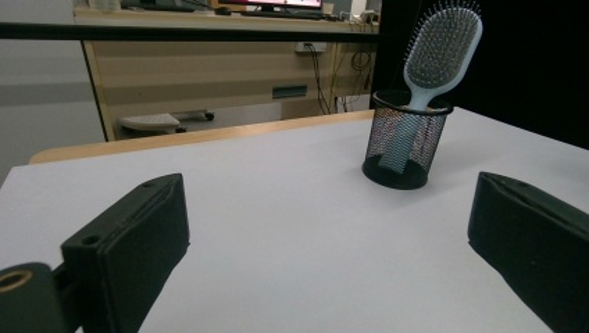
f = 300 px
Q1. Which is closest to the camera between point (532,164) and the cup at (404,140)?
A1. The cup at (404,140)

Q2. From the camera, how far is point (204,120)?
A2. About 217.5 cm

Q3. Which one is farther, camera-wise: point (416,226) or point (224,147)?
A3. Point (224,147)

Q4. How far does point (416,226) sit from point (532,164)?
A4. About 28.6 cm

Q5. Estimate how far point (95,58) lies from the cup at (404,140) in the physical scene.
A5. About 129.1 cm

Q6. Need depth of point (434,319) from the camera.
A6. About 20.6 cm

